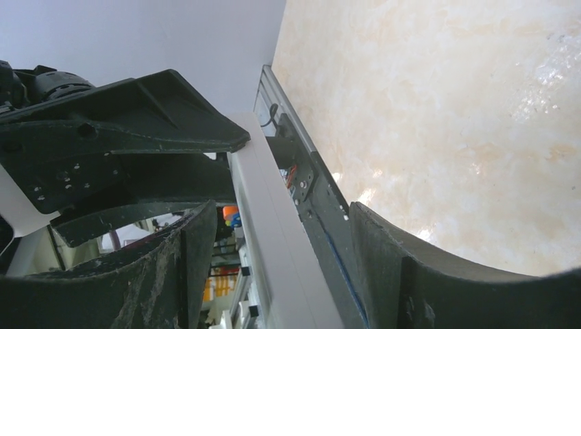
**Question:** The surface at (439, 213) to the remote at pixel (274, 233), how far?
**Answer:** 22.0 cm

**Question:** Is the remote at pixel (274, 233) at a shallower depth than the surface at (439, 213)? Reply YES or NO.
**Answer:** YES

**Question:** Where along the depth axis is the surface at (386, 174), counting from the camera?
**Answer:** 34.4 cm

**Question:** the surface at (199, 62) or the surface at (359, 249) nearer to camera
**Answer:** The surface at (359, 249)

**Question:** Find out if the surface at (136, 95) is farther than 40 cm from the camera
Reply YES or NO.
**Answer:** NO

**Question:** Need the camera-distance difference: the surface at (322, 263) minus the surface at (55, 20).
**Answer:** -10.5 cm

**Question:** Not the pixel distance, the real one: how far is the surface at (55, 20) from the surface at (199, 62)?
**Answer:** 28.0 cm

